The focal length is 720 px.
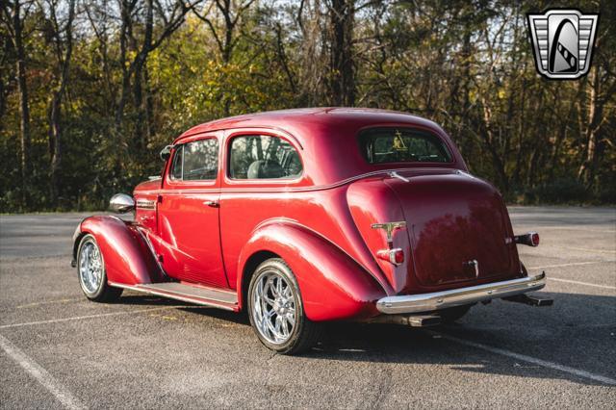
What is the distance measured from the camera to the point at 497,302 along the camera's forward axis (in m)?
7.48

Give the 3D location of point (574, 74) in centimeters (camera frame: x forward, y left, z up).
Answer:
(2698, -994, 487)

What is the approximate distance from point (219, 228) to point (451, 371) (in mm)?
2328

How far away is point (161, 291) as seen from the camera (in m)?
6.54

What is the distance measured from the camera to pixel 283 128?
5840 mm

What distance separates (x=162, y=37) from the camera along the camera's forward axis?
98.1 feet

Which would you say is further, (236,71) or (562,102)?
(562,102)

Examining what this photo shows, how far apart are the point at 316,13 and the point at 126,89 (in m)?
11.6

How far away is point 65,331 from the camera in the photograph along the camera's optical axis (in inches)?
243

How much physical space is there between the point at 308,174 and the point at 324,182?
18 centimetres

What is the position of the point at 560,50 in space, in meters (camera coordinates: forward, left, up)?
(23.22, -8.12, 4.97)

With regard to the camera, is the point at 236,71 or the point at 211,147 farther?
the point at 236,71

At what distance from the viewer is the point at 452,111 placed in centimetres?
2641

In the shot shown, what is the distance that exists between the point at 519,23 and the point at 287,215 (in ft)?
72.3

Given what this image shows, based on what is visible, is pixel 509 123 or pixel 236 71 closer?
pixel 236 71

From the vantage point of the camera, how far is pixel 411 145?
19.5 feet

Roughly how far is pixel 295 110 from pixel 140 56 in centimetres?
2493

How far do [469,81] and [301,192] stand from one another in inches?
864

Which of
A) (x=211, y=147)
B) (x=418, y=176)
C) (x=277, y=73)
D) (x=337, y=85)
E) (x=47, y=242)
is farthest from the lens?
(x=277, y=73)

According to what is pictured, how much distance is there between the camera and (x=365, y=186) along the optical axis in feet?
17.1

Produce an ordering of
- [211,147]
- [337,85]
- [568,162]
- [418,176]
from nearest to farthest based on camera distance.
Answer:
1. [418,176]
2. [211,147]
3. [337,85]
4. [568,162]

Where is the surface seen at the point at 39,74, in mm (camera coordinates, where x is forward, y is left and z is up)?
(30625, 11367, 5531)

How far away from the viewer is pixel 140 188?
7.66 metres
